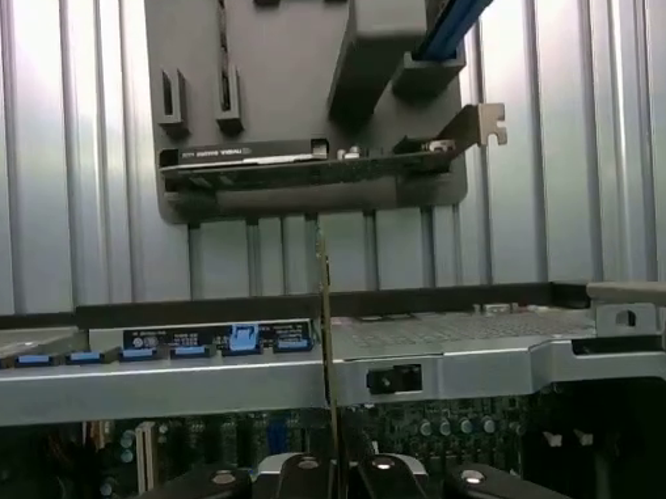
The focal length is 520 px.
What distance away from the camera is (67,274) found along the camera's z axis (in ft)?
1.096

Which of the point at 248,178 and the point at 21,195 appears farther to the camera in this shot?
the point at 21,195

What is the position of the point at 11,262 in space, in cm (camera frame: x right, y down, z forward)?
(-21.4, 0.9, 33.1)

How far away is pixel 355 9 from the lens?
0.701 ft

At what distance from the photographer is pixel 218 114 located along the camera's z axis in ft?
1.047

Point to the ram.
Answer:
[325,326]

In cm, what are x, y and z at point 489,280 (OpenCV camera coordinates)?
(10.7, 2.2, 35.9)

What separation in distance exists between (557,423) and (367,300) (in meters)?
0.148

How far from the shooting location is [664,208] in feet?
1.218

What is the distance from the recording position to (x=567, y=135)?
36.8 centimetres

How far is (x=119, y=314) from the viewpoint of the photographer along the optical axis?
0.325 m

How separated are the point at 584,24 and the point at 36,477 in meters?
0.447

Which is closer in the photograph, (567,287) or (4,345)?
(4,345)

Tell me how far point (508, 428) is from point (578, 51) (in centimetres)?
26.5

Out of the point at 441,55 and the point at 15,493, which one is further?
the point at 441,55

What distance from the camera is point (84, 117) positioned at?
0.339 m

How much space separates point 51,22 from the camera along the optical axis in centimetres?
33.9

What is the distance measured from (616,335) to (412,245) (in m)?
0.164
